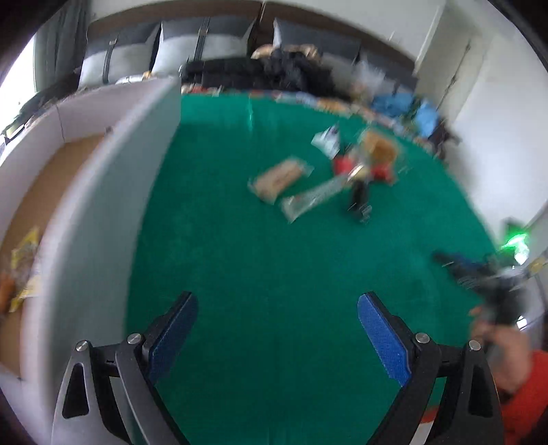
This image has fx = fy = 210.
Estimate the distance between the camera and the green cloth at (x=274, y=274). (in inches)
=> 8.0 inches
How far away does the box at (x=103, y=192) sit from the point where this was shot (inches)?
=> 4.7 inches
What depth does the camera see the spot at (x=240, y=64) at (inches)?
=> 29.6 inches
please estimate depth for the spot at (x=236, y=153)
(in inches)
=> 12.2 inches
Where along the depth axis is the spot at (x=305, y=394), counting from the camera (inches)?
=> 5.5 inches
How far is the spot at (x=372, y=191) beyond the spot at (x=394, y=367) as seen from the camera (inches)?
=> 10.7 inches
